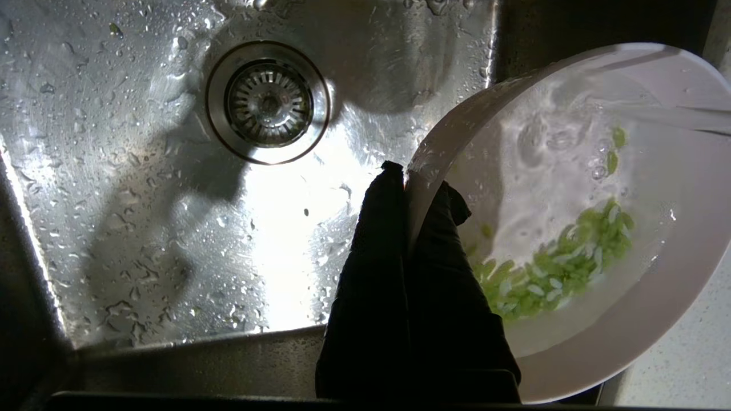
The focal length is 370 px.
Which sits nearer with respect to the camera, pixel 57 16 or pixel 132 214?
pixel 57 16

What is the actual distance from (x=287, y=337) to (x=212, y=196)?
19.4cm

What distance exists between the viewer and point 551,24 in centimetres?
29.0

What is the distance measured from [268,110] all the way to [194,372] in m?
0.30

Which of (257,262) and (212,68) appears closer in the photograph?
(212,68)

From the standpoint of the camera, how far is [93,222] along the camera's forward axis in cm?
36.7

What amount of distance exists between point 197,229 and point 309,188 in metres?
0.12

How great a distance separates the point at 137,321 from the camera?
1.360 ft

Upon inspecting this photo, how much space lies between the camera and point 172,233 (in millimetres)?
387

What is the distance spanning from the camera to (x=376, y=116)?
38.6 cm

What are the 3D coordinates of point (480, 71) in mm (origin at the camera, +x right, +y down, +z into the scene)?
(117, -147, 385)

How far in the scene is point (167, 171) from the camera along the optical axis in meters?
0.36

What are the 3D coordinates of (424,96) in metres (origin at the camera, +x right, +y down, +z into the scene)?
(0.060, -0.121, 0.388)

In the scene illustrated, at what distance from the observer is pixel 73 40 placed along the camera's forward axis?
308 mm

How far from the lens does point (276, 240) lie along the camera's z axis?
1.356 ft

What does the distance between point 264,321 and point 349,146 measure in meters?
0.23
